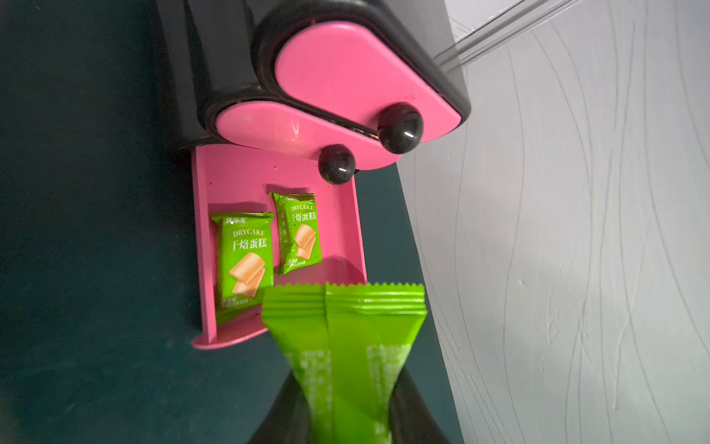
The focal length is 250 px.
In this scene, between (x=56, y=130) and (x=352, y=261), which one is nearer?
(x=56, y=130)

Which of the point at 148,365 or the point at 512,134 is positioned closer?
the point at 148,365

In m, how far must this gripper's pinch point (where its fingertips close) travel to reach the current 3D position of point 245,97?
0.122

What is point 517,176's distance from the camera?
1.354 feet

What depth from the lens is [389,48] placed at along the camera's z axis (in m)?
0.115

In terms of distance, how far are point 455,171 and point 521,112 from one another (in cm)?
13.1

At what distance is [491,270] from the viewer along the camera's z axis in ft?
1.454

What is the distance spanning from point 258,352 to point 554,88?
20.17 inches

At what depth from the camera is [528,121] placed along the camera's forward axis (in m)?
0.400

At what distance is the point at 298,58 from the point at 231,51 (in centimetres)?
3.7

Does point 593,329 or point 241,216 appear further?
point 593,329

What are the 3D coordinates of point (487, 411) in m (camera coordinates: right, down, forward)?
(0.253, 0.342, 0.460)

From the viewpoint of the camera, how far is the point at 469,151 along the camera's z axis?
455mm

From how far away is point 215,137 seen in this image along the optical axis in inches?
6.15

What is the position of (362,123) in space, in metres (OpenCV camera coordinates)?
(0.007, -0.059, 0.171)

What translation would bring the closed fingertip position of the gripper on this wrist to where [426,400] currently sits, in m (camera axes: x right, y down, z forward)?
(0.116, 0.220, 0.291)

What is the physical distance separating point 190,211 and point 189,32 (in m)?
0.114

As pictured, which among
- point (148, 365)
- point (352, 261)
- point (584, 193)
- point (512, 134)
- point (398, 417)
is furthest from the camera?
point (512, 134)

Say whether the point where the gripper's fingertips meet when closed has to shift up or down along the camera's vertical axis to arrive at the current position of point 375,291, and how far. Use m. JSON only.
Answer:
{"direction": "up", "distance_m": 0.029}

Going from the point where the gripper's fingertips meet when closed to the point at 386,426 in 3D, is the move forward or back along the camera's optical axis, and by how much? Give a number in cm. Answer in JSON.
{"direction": "back", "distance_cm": 2.7}

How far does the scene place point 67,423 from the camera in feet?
0.428

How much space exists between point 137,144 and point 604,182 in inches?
21.17

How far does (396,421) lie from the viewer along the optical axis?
6.5 cm

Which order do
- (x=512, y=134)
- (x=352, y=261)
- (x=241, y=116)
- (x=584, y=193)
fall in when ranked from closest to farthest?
(x=241, y=116) → (x=352, y=261) → (x=584, y=193) → (x=512, y=134)

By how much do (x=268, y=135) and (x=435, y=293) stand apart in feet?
1.497

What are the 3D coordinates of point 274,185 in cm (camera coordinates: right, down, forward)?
(-7.4, -2.7, 24.1)

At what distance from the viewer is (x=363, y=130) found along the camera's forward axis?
0.594 feet
